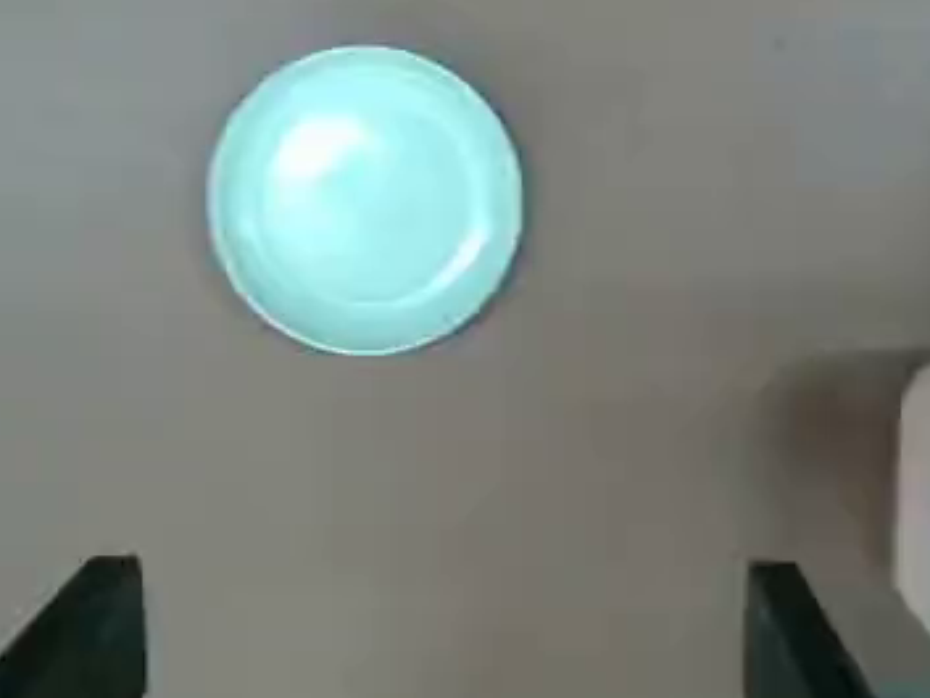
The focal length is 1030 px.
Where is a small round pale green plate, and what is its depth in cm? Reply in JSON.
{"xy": [362, 175], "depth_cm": 67.2}
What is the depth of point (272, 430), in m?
0.686
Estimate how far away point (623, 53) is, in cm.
68.7
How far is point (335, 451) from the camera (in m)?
0.689
